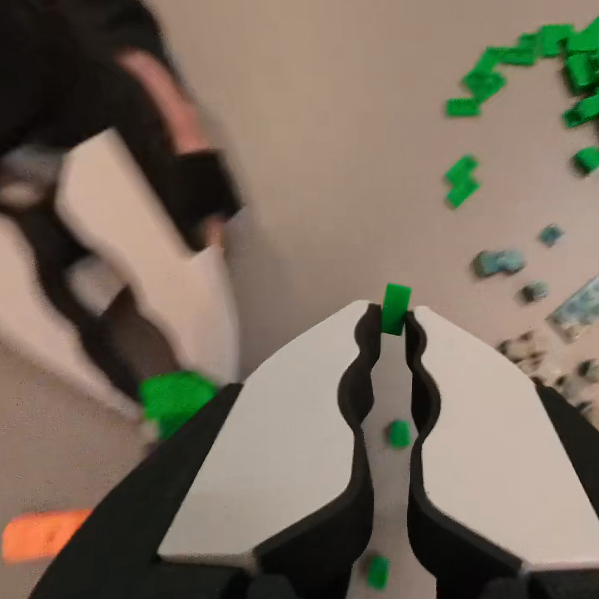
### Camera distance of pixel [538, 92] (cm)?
Maybe 21.5 cm.

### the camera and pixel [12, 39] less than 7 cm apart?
no

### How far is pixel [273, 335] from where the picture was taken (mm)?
Roughly 217 mm from the viewpoint.

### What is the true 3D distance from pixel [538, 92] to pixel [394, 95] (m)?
Roughly 0.071 m.

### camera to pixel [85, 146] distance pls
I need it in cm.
15.1 cm or so.

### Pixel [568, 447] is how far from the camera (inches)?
Maybe 2.7 in.

